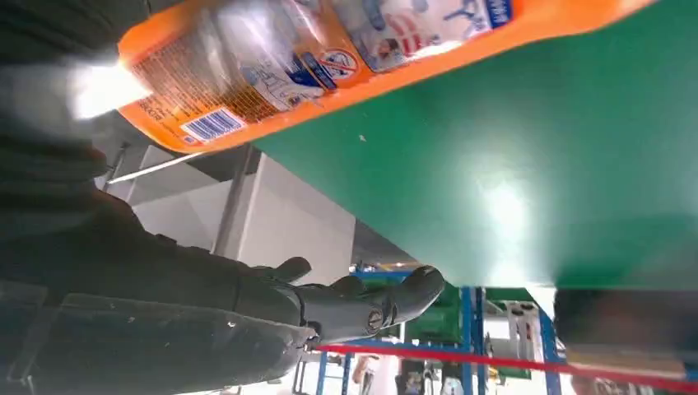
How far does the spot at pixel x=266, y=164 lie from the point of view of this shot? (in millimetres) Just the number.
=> 1196
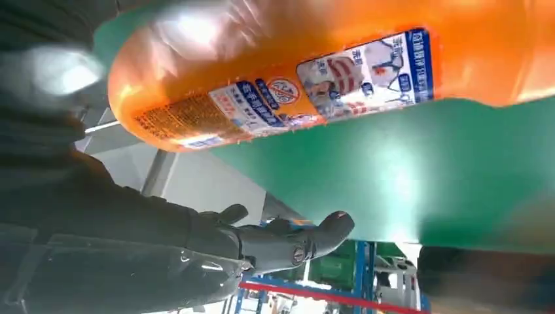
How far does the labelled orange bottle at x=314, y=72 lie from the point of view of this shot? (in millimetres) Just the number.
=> 116
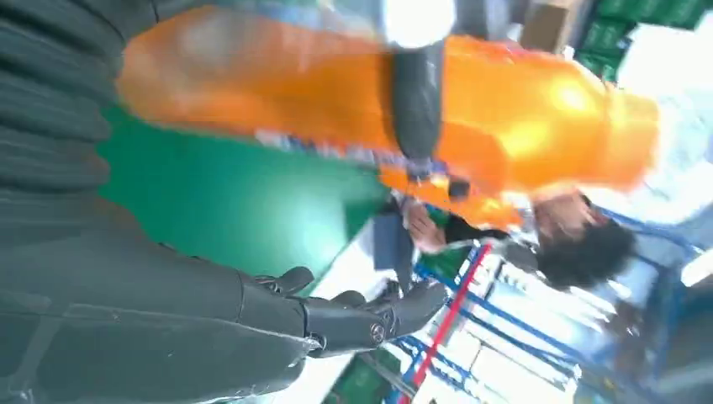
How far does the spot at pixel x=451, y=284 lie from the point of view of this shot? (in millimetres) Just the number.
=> 2226
